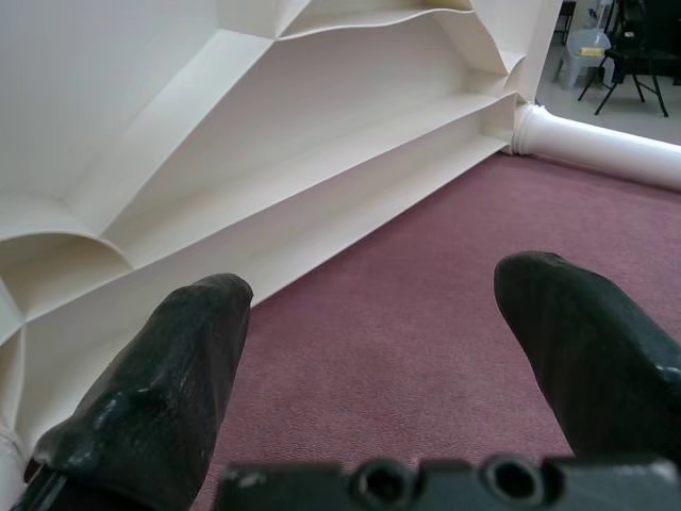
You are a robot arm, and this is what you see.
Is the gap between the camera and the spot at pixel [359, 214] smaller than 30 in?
yes
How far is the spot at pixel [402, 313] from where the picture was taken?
~28.6 cm
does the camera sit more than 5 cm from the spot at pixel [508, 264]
yes
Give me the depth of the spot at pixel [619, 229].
~38.5 cm
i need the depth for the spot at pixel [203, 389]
~7.0 cm
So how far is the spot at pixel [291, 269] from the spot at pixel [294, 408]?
~10.6 cm
